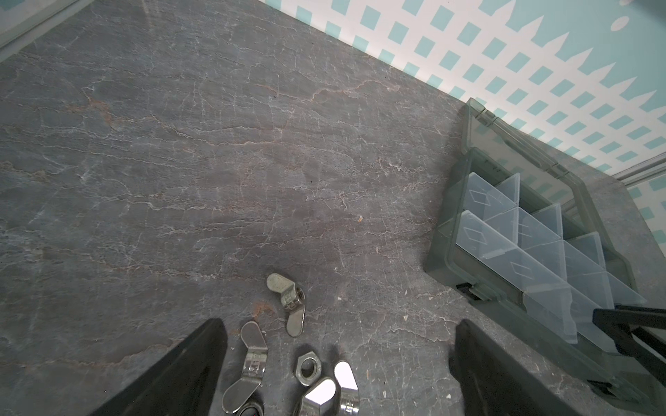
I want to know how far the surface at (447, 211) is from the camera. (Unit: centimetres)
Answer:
around 30.6 centimetres
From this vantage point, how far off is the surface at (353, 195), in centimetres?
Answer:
around 29.7 centimetres
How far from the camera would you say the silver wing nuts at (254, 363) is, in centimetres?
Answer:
around 17.7 centimetres
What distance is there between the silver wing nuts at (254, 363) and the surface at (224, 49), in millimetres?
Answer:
around 368 millimetres
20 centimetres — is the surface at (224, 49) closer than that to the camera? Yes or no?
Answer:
no
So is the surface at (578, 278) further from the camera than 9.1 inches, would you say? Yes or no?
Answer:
yes
